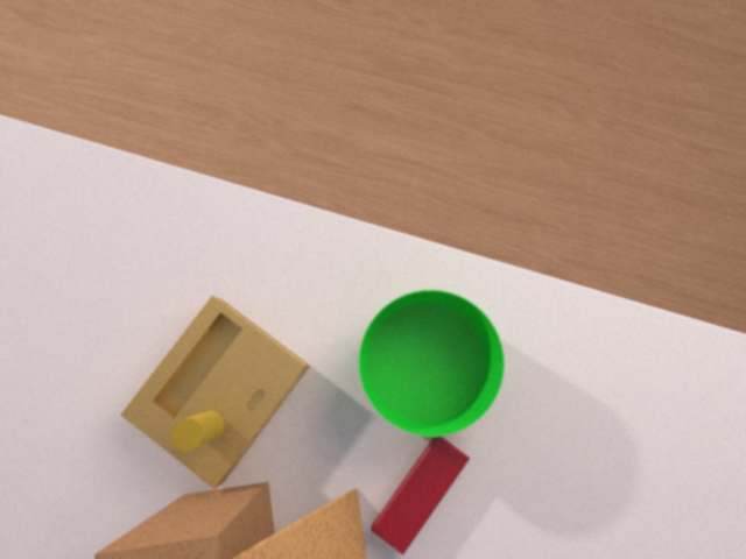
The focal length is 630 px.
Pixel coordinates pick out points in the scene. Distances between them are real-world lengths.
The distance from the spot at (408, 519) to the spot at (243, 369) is 17.4 centimeters.
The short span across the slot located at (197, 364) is 2.2 centimeters.
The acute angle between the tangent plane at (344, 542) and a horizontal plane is 67 degrees.
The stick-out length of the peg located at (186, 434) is 5.8 centimeters.
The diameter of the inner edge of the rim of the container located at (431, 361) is 10.5 centimeters.
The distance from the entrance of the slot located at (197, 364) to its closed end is 1.6 centimeters.
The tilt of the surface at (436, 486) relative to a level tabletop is 0 degrees.
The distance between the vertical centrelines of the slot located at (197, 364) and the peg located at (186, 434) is 4.8 centimeters.
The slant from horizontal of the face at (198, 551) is 0 degrees.
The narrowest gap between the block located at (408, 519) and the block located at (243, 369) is 11.5 centimeters.
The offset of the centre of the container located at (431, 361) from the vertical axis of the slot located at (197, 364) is 18.0 centimeters.
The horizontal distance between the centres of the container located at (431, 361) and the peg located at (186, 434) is 17.6 centimeters.
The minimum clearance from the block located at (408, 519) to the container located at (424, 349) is 0.7 centimeters.
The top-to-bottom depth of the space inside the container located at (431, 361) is 5.7 centimeters.
